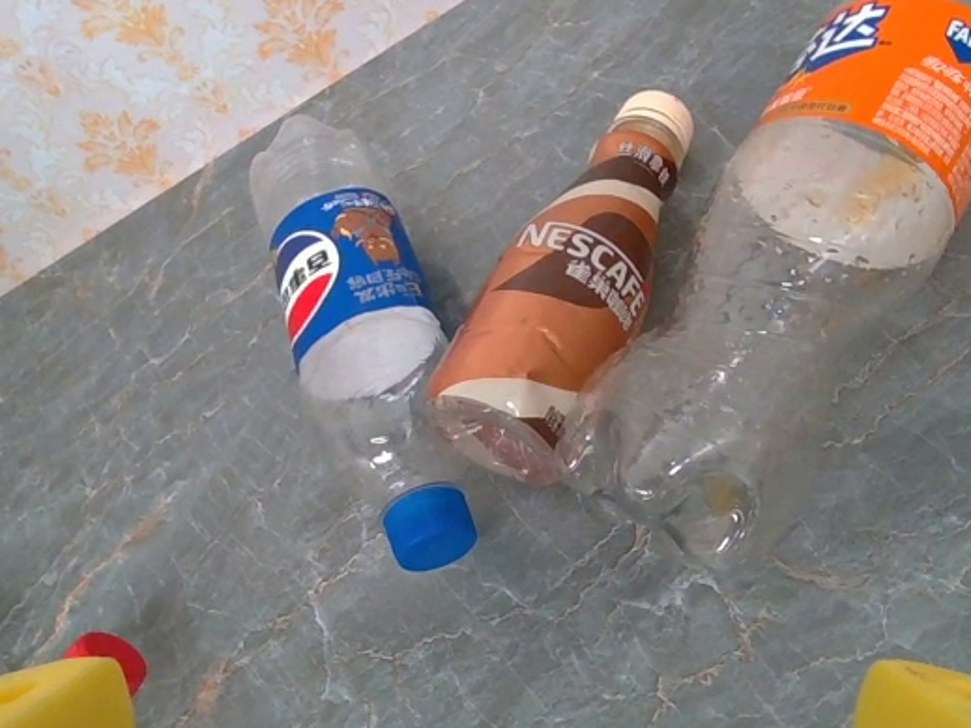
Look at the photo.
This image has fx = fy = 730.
If the image were spun a whole turn in its own plane, would the orange-labelled bottle at pixel (820, 219) lie to the right or left of the brown bottle at pixel (567, 304)?
(A) left
(B) right
(B) right
If someone at the camera is told to take the rightmost of the two, which do they pick, the orange-labelled bottle at pixel (820, 219) or the blue-labelled bottle at pixel (352, 294)?
(A) the orange-labelled bottle
(B) the blue-labelled bottle
(A) the orange-labelled bottle
Counting items across the picture from one side, which side, right or left, should you count from for the blue-labelled bottle at pixel (352, 294) to be counted before the brown bottle at pixel (567, 304)?
(A) left
(B) right
(A) left
